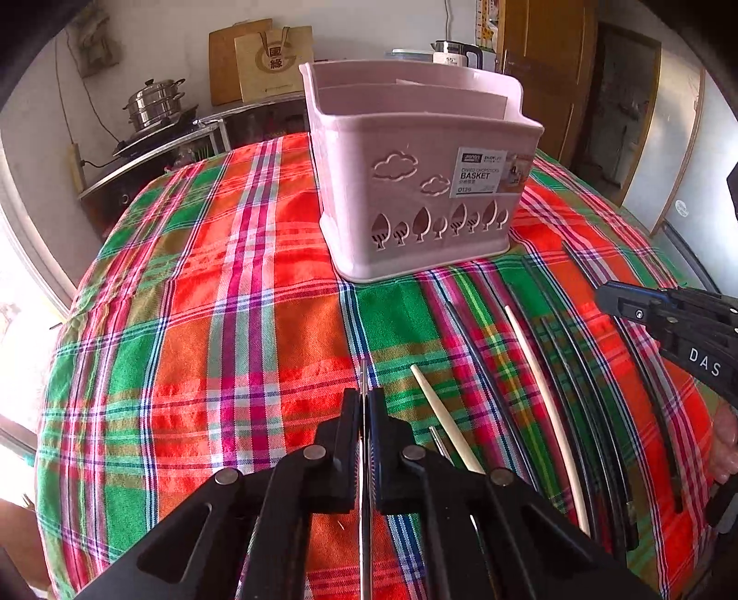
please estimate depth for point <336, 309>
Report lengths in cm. 17.2 cm
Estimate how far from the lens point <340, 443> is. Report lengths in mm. 84 mm
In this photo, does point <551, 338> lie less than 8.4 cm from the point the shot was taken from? no
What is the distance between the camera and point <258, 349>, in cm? 15.7 cm
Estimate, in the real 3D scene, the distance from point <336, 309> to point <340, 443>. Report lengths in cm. 10.0 cm
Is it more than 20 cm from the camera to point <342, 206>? no
